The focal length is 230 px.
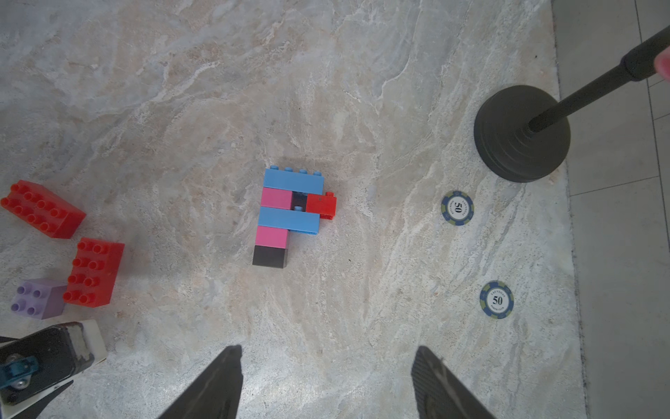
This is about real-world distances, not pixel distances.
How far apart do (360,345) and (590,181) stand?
37.9 centimetres

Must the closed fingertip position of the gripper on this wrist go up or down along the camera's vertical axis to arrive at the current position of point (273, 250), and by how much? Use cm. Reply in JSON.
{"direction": "up", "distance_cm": 2.3}

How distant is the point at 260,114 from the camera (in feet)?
0.958

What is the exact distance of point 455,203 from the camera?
29.0 cm

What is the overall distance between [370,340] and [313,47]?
34.6cm

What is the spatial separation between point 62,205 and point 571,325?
59.8 centimetres

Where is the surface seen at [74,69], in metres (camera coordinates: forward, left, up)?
(0.289, 0.306, 0.175)

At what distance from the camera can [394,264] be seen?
0.918 ft

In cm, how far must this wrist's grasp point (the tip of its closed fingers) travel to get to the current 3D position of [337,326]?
18.5

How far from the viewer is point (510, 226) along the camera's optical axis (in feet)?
0.957

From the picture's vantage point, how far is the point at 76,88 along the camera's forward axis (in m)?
0.286

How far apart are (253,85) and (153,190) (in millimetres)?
169

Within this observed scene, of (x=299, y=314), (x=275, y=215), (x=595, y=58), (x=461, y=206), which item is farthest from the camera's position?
(x=595, y=58)

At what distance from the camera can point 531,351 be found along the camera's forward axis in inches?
10.90

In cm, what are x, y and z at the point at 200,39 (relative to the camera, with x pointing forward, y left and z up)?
(30.0, 15.8, 21.7)

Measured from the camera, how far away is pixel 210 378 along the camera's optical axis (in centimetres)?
7.5

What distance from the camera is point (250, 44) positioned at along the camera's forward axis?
0.302 meters

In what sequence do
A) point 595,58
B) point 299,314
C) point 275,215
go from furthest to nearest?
point 595,58, point 299,314, point 275,215

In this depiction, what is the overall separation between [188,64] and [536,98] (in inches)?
17.15

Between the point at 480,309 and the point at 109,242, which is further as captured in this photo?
the point at 480,309

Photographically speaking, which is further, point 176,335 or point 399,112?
point 399,112

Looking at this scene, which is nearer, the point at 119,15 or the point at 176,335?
the point at 176,335

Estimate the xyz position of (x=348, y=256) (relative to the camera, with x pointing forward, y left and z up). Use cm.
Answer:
(27.9, -2.8, -3.9)

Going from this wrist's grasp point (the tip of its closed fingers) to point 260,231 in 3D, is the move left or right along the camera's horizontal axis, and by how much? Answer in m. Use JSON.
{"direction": "left", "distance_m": 0.068}

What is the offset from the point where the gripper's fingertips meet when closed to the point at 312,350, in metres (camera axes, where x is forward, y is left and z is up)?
(0.170, 0.015, -0.084)

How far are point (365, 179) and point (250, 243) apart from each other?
0.510 feet

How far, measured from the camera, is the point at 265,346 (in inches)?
10.36
